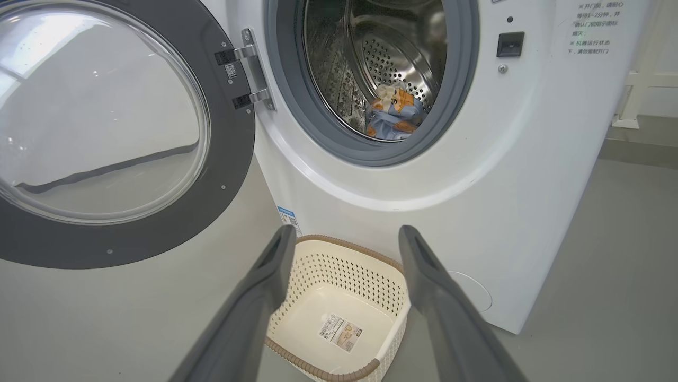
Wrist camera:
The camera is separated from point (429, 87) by 619 millimeters.
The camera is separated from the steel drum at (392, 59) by 626 millimeters.
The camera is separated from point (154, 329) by 574 millimeters.
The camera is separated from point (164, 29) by 348 millimeters.
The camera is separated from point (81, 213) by 350 millimeters.
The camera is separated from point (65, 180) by 328 millimeters.
